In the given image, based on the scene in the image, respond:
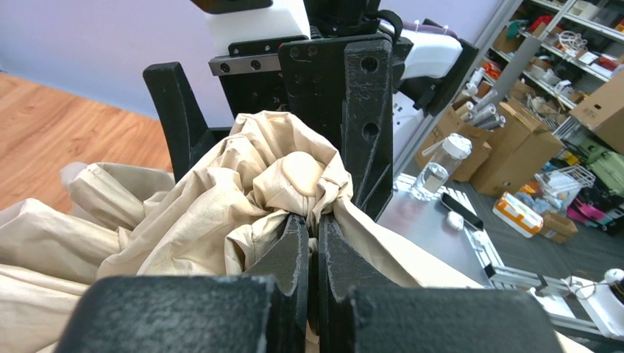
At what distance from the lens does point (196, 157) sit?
192 mm

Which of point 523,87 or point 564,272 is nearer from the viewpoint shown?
point 564,272

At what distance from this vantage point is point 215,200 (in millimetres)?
121

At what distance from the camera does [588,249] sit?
114.60 inches

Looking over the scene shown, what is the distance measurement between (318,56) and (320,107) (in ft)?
0.098

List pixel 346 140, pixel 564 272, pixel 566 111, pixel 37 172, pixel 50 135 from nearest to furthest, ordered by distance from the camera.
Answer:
1. pixel 346 140
2. pixel 37 172
3. pixel 50 135
4. pixel 564 272
5. pixel 566 111

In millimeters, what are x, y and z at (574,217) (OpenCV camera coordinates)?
(2683, 395, 3288)

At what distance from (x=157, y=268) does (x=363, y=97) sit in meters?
0.120

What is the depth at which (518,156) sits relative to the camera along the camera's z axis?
2.755 metres

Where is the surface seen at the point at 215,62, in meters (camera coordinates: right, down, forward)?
(-0.061, -0.070, 0.188)

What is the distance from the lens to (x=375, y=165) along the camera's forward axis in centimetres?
18.7

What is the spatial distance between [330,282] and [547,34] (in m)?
5.716

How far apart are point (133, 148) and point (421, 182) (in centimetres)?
73.6

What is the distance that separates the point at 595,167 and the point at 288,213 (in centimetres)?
436.2

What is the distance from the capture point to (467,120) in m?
2.554

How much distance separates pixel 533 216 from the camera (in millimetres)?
2716

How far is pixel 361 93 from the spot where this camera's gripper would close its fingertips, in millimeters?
66

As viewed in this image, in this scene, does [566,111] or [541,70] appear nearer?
[566,111]

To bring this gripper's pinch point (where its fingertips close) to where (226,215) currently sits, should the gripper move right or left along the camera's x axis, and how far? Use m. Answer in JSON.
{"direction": "left", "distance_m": 0.034}

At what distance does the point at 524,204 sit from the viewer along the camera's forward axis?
288.0 cm

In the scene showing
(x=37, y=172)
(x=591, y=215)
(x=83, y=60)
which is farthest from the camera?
(x=591, y=215)

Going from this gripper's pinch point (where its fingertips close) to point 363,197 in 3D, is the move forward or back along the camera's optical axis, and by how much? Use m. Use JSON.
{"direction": "forward", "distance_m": 0.027}

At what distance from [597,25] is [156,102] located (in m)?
5.304

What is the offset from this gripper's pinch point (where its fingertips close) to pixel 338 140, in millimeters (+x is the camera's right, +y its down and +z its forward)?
(14, -42, 55)

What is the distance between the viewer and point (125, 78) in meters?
0.758

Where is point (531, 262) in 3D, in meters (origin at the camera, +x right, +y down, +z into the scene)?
(1.633, 0.632, 2.404)

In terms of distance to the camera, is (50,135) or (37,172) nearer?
(37,172)
